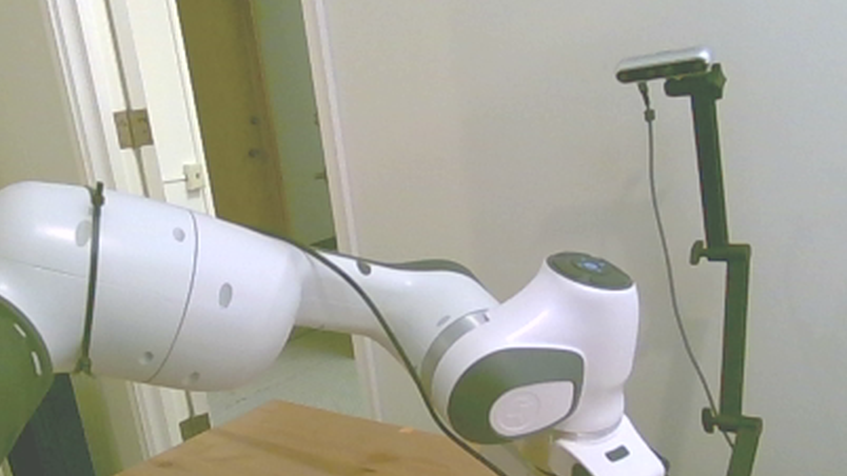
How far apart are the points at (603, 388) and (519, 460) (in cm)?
14.8
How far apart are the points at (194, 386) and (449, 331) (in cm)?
20.8
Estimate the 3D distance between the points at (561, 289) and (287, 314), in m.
0.219
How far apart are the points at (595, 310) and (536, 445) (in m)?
0.139
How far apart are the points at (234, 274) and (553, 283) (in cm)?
25.3
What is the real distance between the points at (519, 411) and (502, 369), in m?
0.037
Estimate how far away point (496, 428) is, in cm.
59.5
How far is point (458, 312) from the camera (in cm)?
62.8
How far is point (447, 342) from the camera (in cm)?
61.0
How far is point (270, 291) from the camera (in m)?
0.478
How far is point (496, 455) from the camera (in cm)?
78.8
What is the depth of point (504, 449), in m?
0.773
